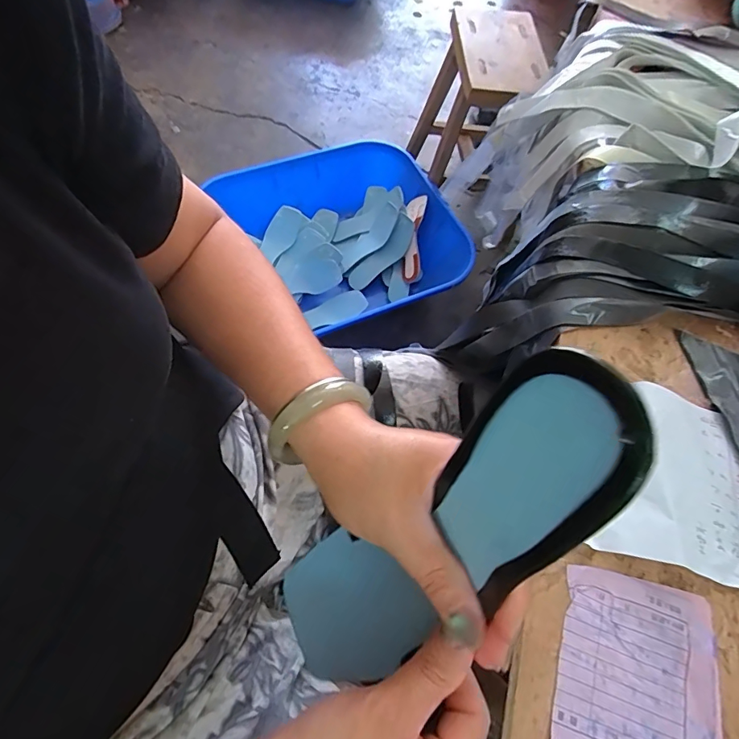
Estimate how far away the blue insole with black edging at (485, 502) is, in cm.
21.9
